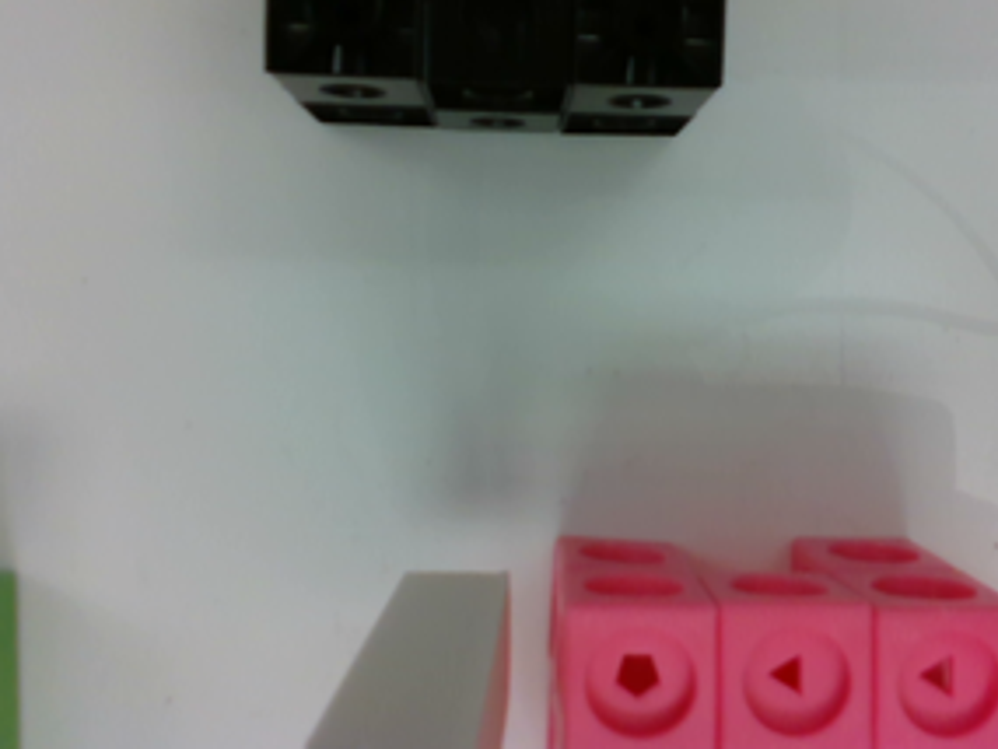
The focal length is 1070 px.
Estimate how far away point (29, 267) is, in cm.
16.8
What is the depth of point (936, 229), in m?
0.176
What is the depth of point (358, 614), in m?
0.172
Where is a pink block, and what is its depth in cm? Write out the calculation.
Location: (796, 631)
Opposite edges: (723, 661), (870, 661)
Span in the image = 870 - 723 = 147 px
Actual span ~ 1.9 cm
Distance = focal length * actual span / span in the image = 1070 * 1.9 / 147 = 13.8 cm
